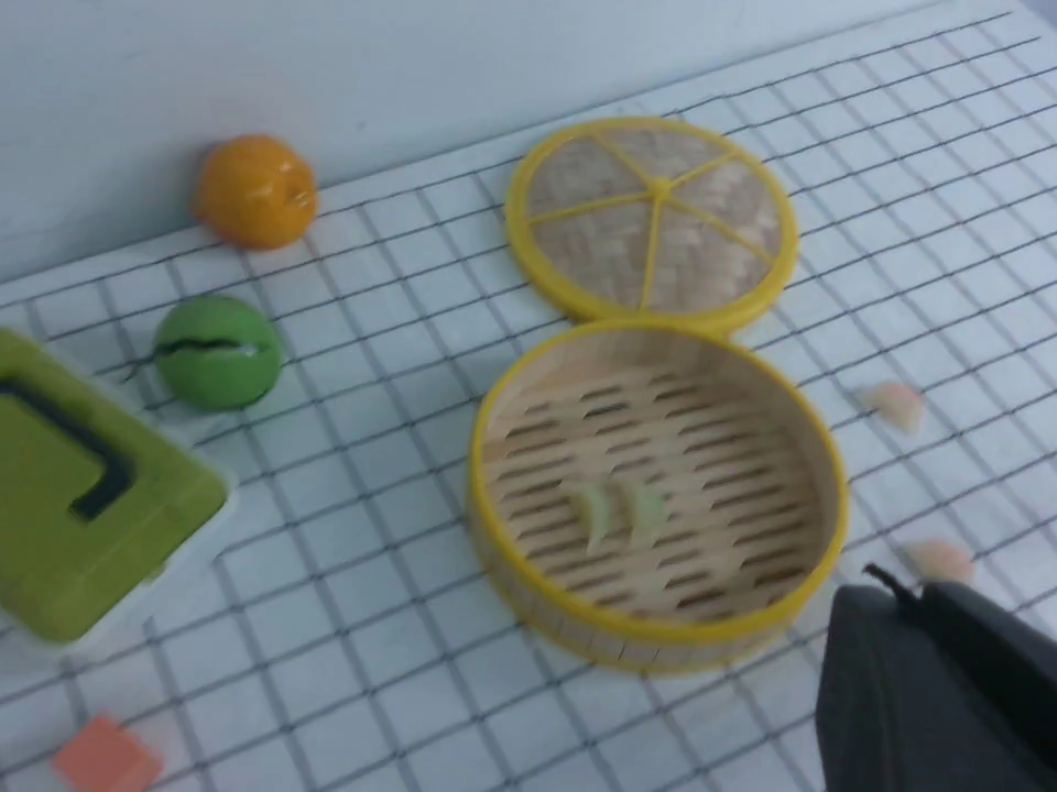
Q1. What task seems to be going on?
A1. Small dumpling-like pieces seem to be being placed in a bamboo steamer.

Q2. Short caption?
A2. Toy bamboo steamer on a grid-patterned surface

Q3. I'm wondering whether the steamer located at <650, 637> is less wide than 50 centimeters.
A3. Yes.

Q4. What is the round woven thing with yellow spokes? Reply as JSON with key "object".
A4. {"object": "steamer lid"}

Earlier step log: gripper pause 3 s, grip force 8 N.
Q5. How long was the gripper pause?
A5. The gripper pause was 3 s.

